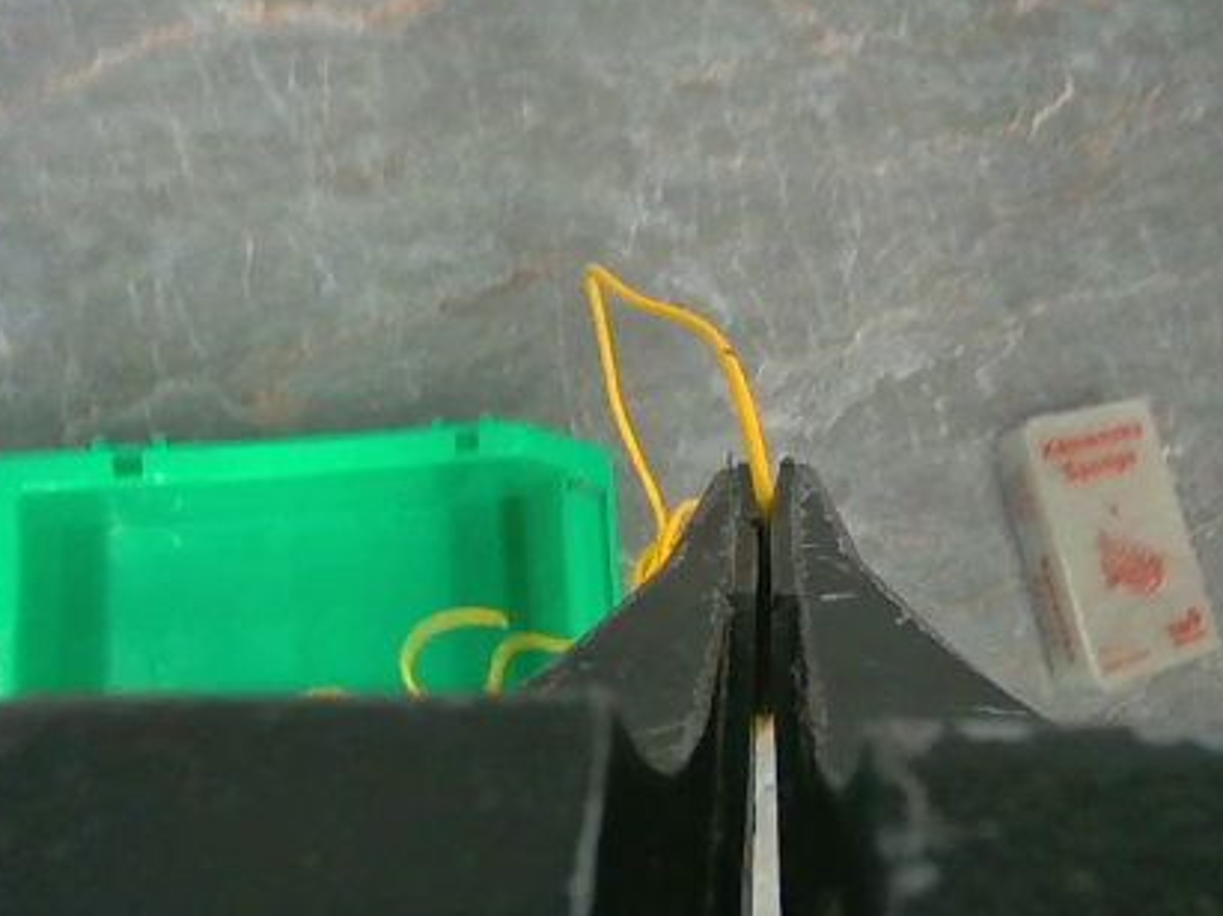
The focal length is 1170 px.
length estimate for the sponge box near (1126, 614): 11.0 cm
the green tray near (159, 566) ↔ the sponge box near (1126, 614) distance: 35.6 cm
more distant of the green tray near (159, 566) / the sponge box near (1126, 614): the sponge box
